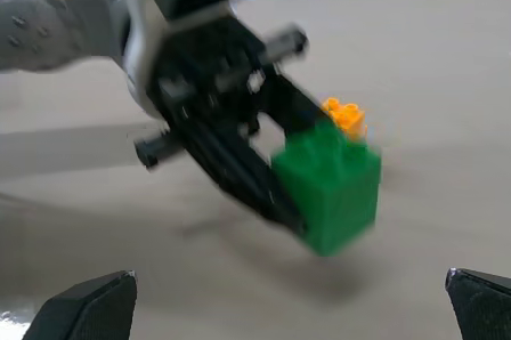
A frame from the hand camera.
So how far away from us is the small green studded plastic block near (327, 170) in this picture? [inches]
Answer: 7.5 inches.
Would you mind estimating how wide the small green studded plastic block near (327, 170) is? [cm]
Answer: 4.1 centimeters.
